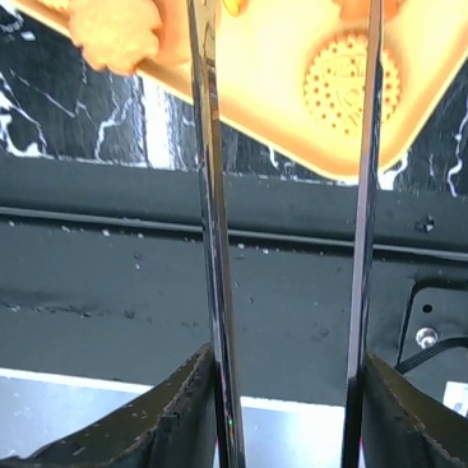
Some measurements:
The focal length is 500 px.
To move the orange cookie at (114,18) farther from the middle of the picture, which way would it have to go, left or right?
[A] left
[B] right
A
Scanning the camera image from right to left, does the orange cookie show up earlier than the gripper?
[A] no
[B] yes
A
